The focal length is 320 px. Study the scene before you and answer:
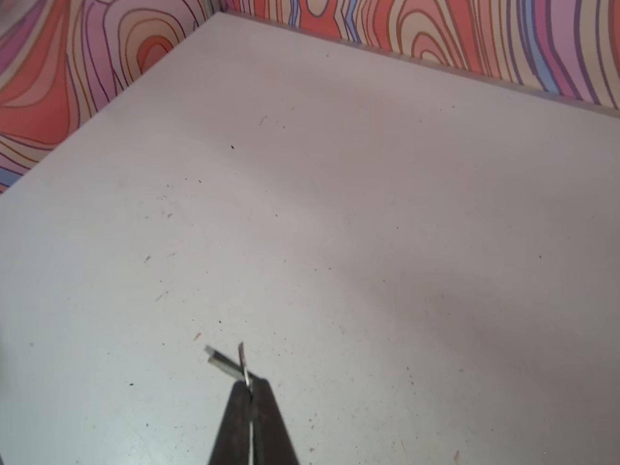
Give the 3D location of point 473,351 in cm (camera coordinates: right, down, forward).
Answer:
(14.1, 9.9, 32.5)

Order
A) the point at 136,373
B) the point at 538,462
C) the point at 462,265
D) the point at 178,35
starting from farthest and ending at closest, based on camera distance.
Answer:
1. the point at 178,35
2. the point at 462,265
3. the point at 136,373
4. the point at 538,462

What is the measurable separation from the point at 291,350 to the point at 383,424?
3.80 inches

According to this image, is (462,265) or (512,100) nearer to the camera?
(462,265)

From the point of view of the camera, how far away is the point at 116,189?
1.426ft

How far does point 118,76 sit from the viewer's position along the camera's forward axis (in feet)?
1.895

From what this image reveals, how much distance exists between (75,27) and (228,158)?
383mm

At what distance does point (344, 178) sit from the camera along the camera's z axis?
424mm

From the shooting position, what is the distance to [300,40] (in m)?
0.582

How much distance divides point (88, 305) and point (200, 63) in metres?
0.463

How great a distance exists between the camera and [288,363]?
0.319 meters

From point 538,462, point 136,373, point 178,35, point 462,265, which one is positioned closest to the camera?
point 538,462

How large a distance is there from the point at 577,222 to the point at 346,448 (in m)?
0.315

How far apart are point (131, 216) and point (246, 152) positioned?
190 millimetres

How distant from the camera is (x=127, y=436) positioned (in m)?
0.287

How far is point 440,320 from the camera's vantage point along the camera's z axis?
337mm

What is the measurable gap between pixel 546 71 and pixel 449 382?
41.4cm

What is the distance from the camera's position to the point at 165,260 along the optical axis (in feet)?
1.234

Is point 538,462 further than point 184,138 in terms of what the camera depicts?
No

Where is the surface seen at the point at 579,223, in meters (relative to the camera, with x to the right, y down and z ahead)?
(0.266, -0.010, 0.383)

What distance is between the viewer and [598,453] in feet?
0.956

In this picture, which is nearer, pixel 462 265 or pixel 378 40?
pixel 462 265

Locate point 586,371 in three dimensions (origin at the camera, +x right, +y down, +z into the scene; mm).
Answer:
(221, 106, 318)
